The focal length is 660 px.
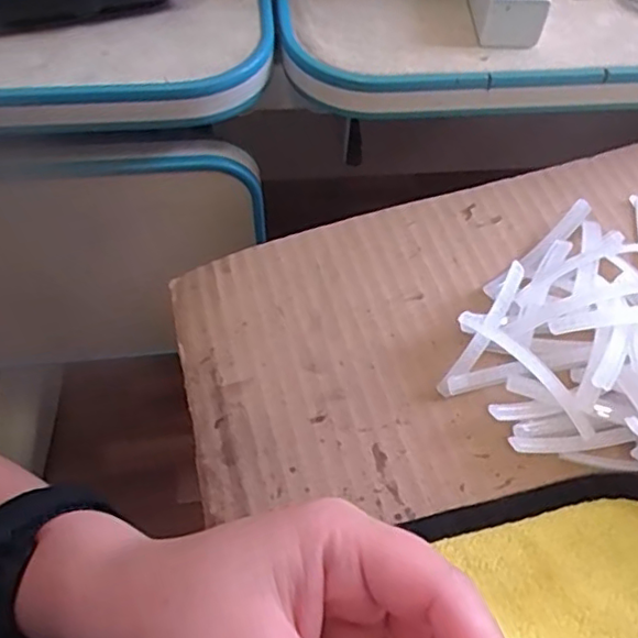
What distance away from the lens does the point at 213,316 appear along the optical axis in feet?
0.97

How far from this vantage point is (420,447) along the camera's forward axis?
258mm

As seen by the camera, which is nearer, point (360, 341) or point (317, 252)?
point (360, 341)

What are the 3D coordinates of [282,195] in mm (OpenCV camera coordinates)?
(-25, -83, 437)

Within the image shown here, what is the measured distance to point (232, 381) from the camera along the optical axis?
27.9cm

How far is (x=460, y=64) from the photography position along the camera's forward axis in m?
0.30

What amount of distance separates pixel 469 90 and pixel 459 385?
138 mm

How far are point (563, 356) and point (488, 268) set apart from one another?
0.06m

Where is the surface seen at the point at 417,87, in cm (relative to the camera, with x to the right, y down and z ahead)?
(4.5, -10.6, 29.7)

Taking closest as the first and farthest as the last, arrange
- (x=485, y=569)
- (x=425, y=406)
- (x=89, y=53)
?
1. (x=485, y=569)
2. (x=425, y=406)
3. (x=89, y=53)

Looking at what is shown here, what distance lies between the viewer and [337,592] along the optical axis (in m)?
0.18

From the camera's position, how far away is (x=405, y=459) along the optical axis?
0.840 feet

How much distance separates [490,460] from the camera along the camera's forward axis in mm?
254

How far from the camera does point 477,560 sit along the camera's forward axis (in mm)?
232

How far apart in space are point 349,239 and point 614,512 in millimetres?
163

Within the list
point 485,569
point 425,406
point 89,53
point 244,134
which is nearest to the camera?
point 485,569

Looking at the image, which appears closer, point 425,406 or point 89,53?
point 425,406

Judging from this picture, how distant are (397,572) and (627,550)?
0.355 ft

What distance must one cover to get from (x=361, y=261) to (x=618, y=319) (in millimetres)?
114

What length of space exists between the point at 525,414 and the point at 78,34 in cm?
26.3

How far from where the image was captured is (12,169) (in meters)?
0.32

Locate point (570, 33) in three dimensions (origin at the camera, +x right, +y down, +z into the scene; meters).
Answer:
(0.125, -0.143, 0.322)

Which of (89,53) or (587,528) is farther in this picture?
(89,53)
